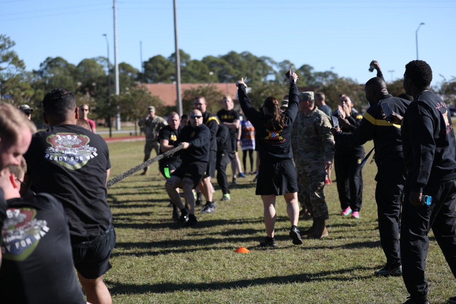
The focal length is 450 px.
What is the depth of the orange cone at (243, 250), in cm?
640.6
